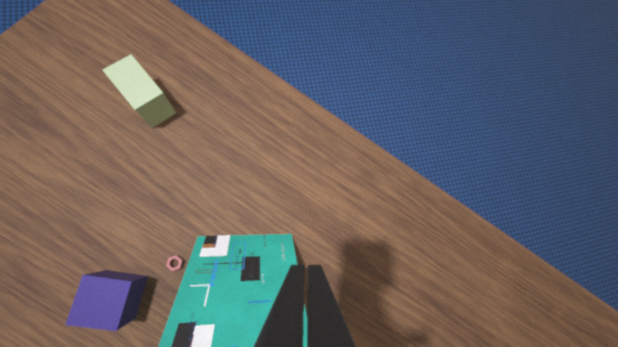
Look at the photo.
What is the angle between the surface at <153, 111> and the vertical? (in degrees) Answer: 0 degrees
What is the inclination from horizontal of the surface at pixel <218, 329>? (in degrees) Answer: 56 degrees
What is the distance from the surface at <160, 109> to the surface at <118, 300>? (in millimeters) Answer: 178mm
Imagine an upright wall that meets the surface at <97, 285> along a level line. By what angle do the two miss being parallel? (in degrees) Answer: 90 degrees
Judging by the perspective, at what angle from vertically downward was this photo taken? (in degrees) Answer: 16 degrees
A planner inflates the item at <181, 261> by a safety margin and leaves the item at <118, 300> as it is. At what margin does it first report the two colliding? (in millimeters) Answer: 19mm
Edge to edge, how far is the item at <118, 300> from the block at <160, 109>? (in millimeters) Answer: 146mm
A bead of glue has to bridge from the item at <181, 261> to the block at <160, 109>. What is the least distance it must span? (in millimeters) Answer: 137mm
